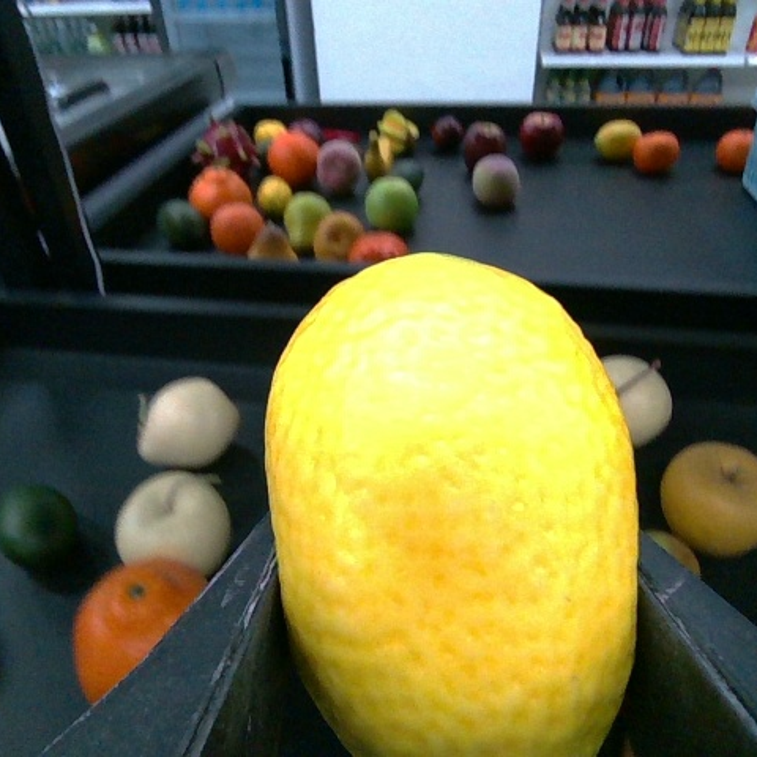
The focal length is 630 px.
1. Pushed sideways the short way to the frame's border, which border does the orange at (134, 603) hit, right or left?
left
2. Is the pale yellow oval fruit at (615, 137)'s center x pixel coordinate less than the lemon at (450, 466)'s?
no
3. Which direction, as seen by the camera, would carry the lemon toward the pale yellow oval fruit at (615, 137) rather than away from it: right or left?
right
4. Trimming the picture strip by strip from its bottom, does the pale yellow oval fruit at (615, 137) survive longer than the lemon?
yes
5. Once the picture is given a quarter turn to the left, is the pale cream rounded fruit at (721, 492) positioned lower or higher than the orange at (134, 603)?
higher
6. To touch the pale yellow oval fruit at (615, 137), would the camera have to travel farther than the lemon is from it?
yes
